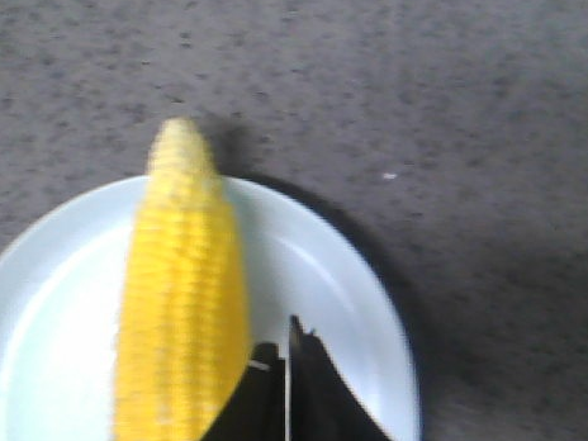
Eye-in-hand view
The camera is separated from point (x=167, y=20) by 264 millimeters.
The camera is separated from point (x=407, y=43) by 249 millimeters.
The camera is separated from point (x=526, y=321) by 233 millimeters.
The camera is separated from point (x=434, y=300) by 239 millimeters.
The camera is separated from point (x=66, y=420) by 251 millimeters.
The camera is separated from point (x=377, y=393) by 229 millimeters.
